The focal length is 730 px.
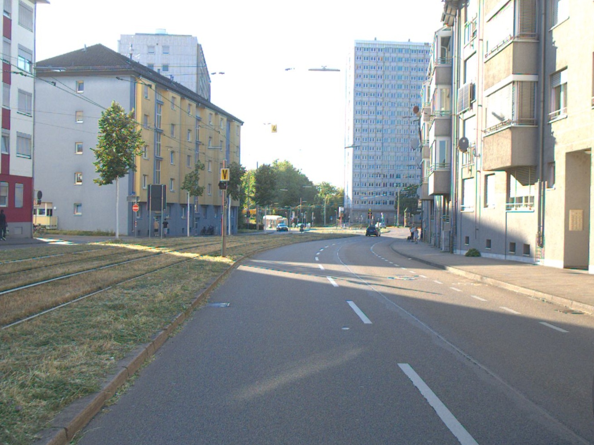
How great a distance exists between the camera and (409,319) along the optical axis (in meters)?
11.1

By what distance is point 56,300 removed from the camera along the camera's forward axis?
12268 mm

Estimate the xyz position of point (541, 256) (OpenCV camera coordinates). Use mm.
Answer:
(8050, 1063, 23992)

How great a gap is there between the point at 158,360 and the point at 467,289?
33.1ft

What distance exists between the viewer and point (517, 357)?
8126 millimetres

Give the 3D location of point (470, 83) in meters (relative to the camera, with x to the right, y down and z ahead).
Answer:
(7.96, -6.07, 33.32)

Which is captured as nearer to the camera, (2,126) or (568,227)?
(568,227)

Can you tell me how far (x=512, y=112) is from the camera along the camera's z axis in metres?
24.7

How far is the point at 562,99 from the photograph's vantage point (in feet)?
74.1

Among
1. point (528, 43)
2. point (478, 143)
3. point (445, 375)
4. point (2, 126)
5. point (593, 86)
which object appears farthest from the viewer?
point (2, 126)

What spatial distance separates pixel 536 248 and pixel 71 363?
20.3 metres

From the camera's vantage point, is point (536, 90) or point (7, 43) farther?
point (7, 43)

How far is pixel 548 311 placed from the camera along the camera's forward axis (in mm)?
12499

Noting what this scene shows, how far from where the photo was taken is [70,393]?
5711mm

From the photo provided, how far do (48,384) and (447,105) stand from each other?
35.9 metres

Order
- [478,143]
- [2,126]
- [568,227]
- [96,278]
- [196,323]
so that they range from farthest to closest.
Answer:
[2,126], [478,143], [568,227], [96,278], [196,323]

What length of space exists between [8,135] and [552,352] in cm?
4424

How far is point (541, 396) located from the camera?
6.39m

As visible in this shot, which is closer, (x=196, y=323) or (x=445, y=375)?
(x=445, y=375)

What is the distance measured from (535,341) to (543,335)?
0.62m

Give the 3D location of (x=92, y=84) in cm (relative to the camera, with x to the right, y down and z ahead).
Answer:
(-1933, -1249, 6889)

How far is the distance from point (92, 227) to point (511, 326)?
62.7 meters

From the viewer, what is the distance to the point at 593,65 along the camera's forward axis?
2017 cm
